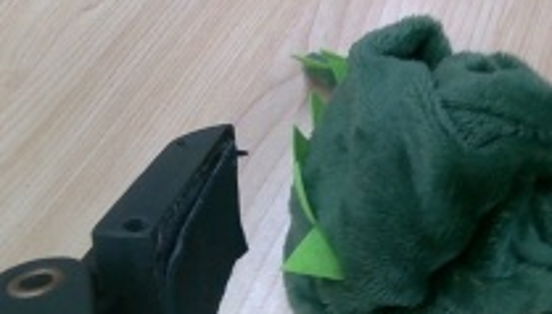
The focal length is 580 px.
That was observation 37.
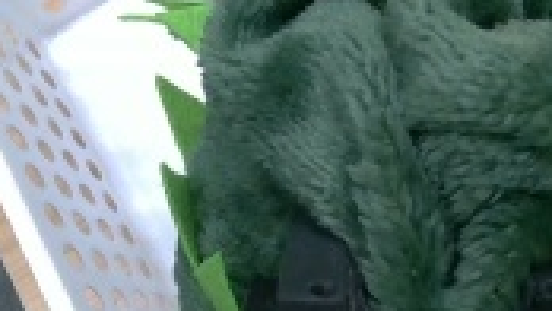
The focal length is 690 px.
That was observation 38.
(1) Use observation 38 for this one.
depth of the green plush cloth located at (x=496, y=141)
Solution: 7.8 cm
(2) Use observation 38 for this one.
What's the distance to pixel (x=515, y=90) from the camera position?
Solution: 7.4 cm
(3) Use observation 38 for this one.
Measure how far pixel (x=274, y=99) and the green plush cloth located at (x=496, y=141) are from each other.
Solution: 2.8 cm
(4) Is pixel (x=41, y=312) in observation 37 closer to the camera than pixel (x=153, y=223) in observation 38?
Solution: yes
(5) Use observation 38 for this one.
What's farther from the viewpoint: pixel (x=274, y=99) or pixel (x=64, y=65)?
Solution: pixel (x=64, y=65)
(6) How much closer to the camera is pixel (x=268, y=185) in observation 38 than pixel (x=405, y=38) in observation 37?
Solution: 7.8 cm
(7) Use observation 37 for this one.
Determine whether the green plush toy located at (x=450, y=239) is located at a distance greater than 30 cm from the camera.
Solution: no
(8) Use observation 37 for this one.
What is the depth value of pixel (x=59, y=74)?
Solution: 27.5 cm
